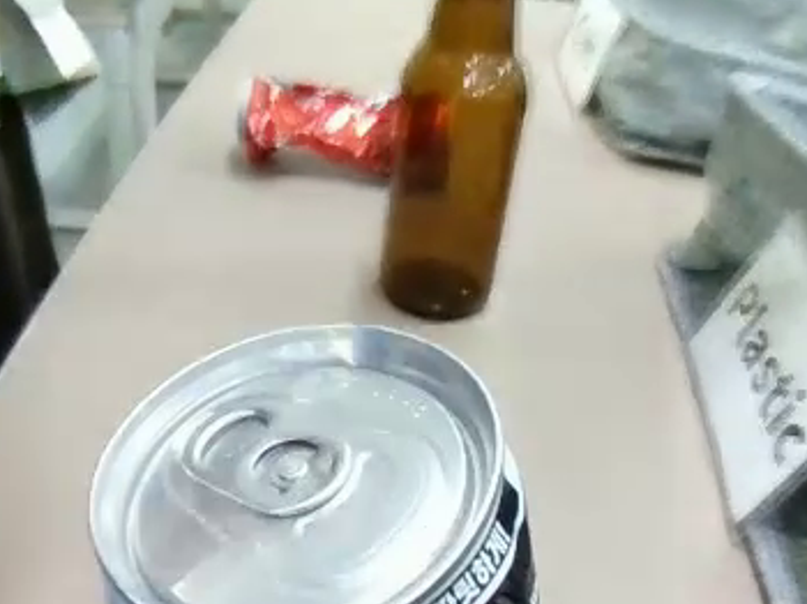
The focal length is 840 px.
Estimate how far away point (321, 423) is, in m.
0.113
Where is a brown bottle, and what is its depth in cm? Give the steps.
Position in the image: (462, 118)
Opposite edges: (403, 89), (524, 102)
Apparent span = sqrt((524 - 403)^2 + (102 - 89)^2) = 122 px
Physical span: about 4.9 cm
Depth = focal length * physical span / apparent span = 840 * 4.9 / 122 = 33.7 cm
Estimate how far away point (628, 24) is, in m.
0.487
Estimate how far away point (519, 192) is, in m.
0.466
